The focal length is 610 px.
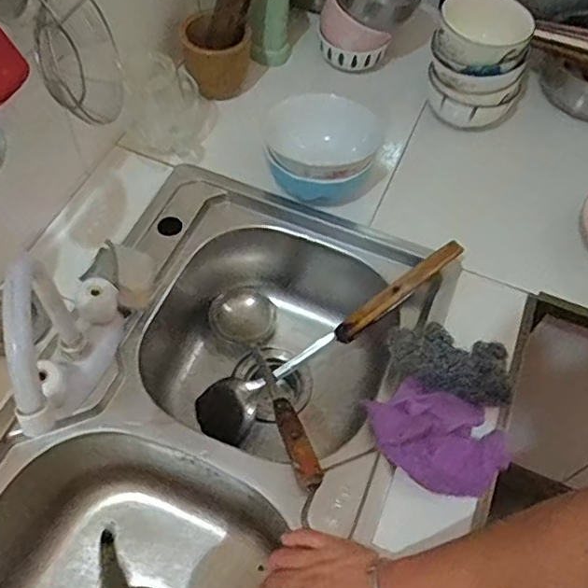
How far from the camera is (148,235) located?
76.7 centimetres

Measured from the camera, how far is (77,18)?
64.8 centimetres

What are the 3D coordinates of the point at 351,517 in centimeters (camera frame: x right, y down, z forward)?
(5.6, 21.8, 58.5)

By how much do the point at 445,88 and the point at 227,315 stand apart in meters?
0.433

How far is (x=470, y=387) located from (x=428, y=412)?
0.201 ft

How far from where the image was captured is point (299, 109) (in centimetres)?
76.3

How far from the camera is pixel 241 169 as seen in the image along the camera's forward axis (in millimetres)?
871

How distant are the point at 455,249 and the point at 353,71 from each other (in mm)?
389

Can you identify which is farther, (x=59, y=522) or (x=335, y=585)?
(x=59, y=522)

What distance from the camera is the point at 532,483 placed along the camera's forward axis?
1.177 meters

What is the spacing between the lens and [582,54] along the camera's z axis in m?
0.887

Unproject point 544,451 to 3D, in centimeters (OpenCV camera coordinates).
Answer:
(48.9, 30.8, 117.7)

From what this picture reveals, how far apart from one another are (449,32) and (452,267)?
30.5cm

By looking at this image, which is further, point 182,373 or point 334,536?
point 182,373

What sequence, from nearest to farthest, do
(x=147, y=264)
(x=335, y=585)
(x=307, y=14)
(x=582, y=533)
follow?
(x=582, y=533) < (x=335, y=585) < (x=147, y=264) < (x=307, y=14)

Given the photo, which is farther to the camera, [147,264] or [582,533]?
[147,264]

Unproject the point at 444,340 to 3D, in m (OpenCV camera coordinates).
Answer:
(0.171, 0.053, 0.685)

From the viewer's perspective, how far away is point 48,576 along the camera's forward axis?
697 millimetres

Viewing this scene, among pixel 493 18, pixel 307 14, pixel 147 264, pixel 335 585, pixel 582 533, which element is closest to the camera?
pixel 582 533

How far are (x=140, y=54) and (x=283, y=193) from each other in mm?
241

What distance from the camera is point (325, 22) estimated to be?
35.27 inches

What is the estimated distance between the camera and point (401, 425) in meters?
0.614

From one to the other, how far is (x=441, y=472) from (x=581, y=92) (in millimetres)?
641
